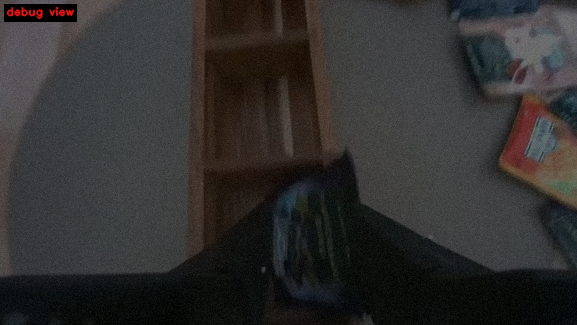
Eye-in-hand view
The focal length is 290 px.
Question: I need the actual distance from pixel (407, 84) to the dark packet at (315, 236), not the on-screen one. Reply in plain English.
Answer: Around 14.6 cm.

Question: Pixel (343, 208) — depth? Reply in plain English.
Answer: That's 13.2 cm.

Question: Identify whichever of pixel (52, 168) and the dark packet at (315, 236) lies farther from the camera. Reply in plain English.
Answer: Pixel (52, 168) is the more distant one.

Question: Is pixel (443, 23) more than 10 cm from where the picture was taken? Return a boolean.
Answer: true

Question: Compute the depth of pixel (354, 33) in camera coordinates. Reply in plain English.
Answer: About 22.9 cm from the camera.

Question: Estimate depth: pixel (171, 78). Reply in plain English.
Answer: Roughly 22.4 cm.

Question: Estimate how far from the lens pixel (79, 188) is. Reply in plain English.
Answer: Estimated at 20.1 cm.

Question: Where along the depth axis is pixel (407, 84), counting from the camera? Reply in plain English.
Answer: About 21.4 cm from the camera.

